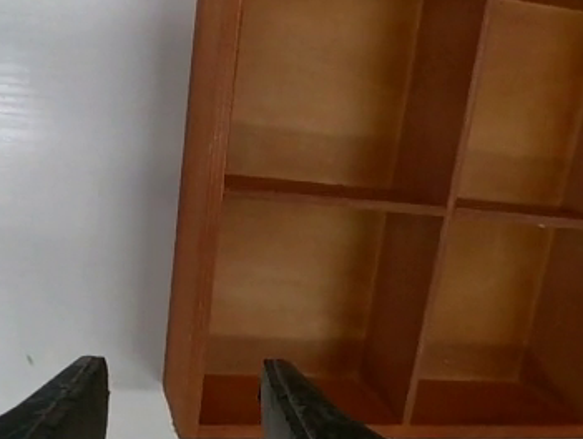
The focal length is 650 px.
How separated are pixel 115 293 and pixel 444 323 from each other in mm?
149

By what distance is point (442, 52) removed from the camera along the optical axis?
0.254 meters

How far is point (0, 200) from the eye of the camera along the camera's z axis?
0.234 meters

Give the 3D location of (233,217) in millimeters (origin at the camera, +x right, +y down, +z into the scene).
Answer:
(-24, -1, 261)

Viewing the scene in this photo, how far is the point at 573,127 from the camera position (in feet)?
0.992

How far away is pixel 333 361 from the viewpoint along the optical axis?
11.34 inches

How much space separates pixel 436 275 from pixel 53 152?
14.8cm

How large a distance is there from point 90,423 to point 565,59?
9.92 inches

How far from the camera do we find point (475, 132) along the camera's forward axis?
0.289m

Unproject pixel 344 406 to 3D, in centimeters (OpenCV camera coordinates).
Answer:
(2.2, 7.6, 26.2)

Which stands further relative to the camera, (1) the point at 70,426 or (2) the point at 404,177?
(2) the point at 404,177

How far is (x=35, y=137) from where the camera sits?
0.769 ft

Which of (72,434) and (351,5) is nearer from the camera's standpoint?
(72,434)

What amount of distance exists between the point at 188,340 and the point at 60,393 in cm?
10.9

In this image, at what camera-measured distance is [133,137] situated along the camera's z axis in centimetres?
24.6

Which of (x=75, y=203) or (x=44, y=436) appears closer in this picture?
(x=44, y=436)

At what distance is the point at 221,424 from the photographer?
0.228 meters

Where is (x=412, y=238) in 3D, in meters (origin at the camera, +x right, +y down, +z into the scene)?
(0.046, 0.008, 0.259)

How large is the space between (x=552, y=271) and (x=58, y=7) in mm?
232

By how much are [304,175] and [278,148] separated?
16 mm

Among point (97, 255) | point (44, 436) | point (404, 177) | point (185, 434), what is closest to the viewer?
point (44, 436)

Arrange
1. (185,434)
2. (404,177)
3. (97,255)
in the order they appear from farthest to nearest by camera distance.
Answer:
1. (404,177)
2. (97,255)
3. (185,434)

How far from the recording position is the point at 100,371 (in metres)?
0.142
